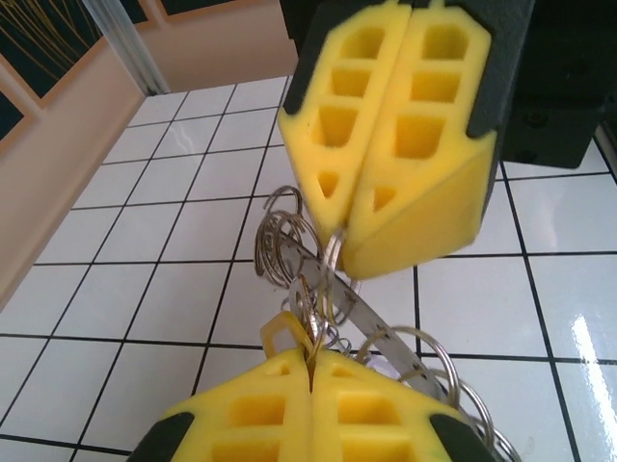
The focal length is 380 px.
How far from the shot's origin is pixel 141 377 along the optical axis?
36.9 cm

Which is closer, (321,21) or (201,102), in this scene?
(321,21)

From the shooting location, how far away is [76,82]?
0.64 metres

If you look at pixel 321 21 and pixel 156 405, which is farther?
pixel 156 405

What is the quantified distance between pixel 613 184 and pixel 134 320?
20.36 inches

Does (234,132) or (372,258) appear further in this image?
(234,132)

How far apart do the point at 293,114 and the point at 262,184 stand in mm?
416

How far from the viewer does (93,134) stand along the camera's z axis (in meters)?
0.67

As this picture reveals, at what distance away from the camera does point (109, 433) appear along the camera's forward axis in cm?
34.1

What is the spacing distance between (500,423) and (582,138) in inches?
9.36

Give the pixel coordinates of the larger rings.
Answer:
(424,351)

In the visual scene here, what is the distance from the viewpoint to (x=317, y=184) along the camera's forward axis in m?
0.09

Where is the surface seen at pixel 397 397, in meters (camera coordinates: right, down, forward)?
(0.017, 0.031, 0.070)

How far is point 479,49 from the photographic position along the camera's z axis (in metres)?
0.08

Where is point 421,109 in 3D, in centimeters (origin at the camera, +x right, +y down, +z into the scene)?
(2.5, -2.7, 8.2)

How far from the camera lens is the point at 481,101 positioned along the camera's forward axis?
0.256 feet

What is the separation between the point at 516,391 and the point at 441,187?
28.0cm

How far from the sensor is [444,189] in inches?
3.06
